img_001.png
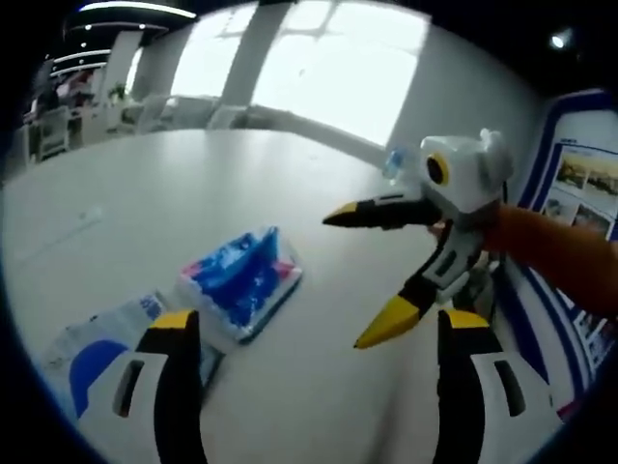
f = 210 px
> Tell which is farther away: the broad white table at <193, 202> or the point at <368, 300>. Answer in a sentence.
Out of the broad white table at <193, 202> and the point at <368, 300>, the one further from the camera is the broad white table at <193, 202>.
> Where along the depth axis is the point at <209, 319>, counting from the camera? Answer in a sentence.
The distance from the camera to the point at <209, 319> is 16.7 centimetres.
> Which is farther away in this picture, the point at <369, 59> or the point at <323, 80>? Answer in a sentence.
Between the point at <323, 80> and the point at <369, 59>, the one that lies farther from the camera is the point at <323, 80>.
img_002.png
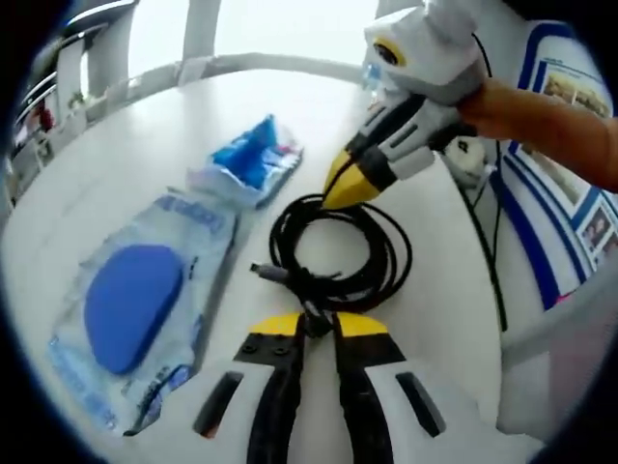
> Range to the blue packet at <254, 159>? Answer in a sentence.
The z-distance from the camera to the blue packet at <254, 159> is 22.0 centimetres.
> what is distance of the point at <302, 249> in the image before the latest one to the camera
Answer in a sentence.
The point at <302, 249> in the image before the latest one has a depth from the camera of 32.1 centimetres.
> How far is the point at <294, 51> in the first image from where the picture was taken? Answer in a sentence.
The camera sees the point at <294, 51> in the first image at a depth of 176.5 centimetres.
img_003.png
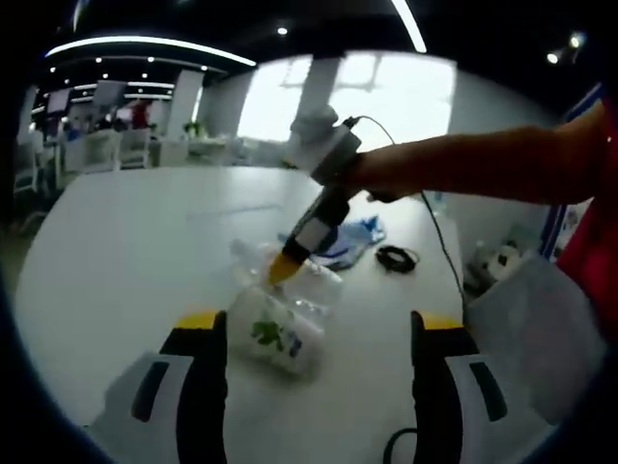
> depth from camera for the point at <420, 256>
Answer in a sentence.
The point at <420, 256> sits 53.0 centimetres from the camera.
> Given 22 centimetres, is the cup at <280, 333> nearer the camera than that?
yes
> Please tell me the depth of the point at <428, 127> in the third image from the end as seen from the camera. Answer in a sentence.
The distance between the lens and the point at <428, 127> in the third image from the end is 162.8 centimetres.
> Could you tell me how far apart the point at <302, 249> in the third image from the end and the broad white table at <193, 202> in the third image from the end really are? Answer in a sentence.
The distance from the point at <302, 249> in the third image from the end to the broad white table at <193, 202> in the third image from the end is 21.7 centimetres.
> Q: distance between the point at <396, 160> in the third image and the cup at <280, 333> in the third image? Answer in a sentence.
The cup at <280, 333> in the third image lies at a distance from the point at <396, 160> in the third image of about 18.6 centimetres.
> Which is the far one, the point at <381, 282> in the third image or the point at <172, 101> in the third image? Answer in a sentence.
Of the point at <381, 282> in the third image and the point at <172, 101> in the third image, the one sitting further away is the point at <172, 101> in the third image.
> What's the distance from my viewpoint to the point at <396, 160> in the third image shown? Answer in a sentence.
The point at <396, 160> in the third image shown sits 17.9 centimetres from the camera.
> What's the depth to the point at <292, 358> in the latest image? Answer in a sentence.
The point at <292, 358> in the latest image has a depth from the camera of 14.5 centimetres.
